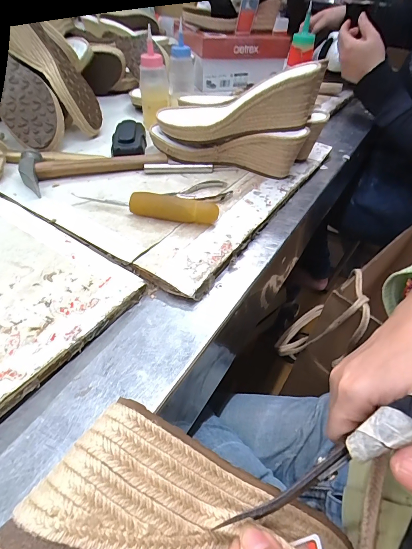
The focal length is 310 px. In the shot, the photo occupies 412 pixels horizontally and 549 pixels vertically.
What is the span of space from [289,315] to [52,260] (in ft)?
3.584

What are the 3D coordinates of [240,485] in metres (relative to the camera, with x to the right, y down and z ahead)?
(0.021, 0.128, 0.186)

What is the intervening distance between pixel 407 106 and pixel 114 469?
2.582 feet

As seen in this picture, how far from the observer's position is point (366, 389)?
0.202m

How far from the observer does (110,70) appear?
64.6cm

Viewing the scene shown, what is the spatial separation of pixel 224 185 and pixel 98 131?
0.265m

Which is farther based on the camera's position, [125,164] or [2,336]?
[125,164]

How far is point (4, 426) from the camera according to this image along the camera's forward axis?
0.711 feet

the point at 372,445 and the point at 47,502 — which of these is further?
the point at 372,445

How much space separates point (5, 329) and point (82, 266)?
89 mm

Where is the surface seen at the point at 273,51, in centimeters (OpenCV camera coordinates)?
(15.3, -50.4, 69.4)

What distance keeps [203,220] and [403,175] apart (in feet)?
2.067

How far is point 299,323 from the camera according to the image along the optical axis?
79.3 cm

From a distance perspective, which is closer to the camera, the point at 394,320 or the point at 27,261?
the point at 394,320

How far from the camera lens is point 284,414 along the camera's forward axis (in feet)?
1.212

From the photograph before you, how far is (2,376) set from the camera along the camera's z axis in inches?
8.77

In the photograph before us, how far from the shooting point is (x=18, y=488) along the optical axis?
0.629 ft

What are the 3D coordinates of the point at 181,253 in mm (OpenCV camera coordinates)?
(-27, -22, 332)

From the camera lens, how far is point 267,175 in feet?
1.500

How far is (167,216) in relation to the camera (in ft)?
1.196

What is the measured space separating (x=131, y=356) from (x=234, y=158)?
0.334 metres

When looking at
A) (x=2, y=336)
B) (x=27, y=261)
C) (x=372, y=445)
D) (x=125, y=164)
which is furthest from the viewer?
(x=125, y=164)

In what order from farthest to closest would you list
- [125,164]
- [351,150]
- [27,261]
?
[351,150]
[125,164]
[27,261]
